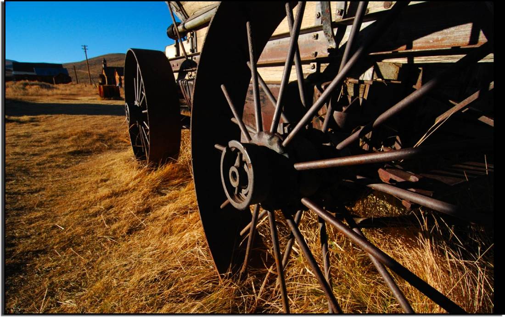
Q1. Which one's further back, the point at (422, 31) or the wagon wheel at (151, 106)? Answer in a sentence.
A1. Between the point at (422, 31) and the wagon wheel at (151, 106), the more distant from the lens is the wagon wheel at (151, 106).

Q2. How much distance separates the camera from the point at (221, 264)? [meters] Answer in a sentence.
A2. From where the picture was taken, the point at (221, 264) is about 2.09 m away.

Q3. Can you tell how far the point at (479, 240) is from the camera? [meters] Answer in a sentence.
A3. From the lens, the point at (479, 240) is about 1.99 m away.

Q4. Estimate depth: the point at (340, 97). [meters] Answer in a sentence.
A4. The distance from the camera to the point at (340, 97) is 1.96 m.

